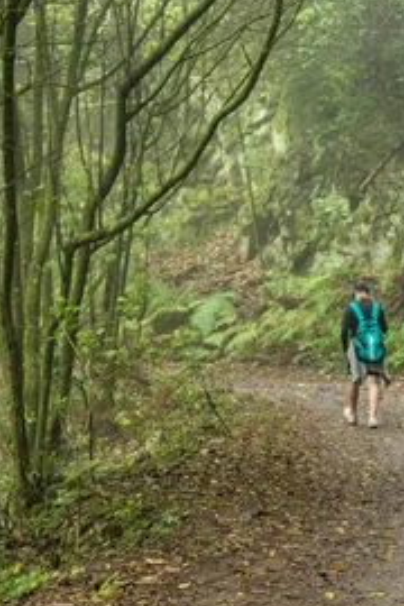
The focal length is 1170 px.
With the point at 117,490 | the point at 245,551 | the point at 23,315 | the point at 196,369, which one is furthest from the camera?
the point at 196,369

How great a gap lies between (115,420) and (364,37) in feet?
37.6

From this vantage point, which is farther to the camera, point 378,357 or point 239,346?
point 239,346

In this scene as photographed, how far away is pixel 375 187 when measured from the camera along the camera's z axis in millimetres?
25090

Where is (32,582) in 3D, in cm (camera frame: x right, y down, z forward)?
(-118, 196, 846)

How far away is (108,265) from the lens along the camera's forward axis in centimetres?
1584

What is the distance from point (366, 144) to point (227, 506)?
16.3 meters

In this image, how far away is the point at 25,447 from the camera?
10416 millimetres

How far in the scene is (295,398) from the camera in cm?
1799

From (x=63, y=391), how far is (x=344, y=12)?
14128mm

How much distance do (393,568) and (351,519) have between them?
1424 millimetres

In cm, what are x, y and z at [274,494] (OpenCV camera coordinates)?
(65, 169, 1041)

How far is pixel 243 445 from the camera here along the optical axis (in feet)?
40.9

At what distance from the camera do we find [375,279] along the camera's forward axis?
2448 centimetres

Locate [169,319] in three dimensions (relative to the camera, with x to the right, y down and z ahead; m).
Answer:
(-0.74, 0.38, 27.15)

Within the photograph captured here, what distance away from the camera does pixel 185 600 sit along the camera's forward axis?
296 inches

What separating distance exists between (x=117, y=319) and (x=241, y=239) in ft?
51.4

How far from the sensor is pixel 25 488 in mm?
10422

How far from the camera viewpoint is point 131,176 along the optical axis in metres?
14.7

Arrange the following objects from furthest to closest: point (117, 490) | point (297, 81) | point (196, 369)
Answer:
point (297, 81), point (196, 369), point (117, 490)

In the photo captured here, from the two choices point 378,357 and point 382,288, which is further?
point 382,288

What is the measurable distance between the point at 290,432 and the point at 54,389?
10.6ft
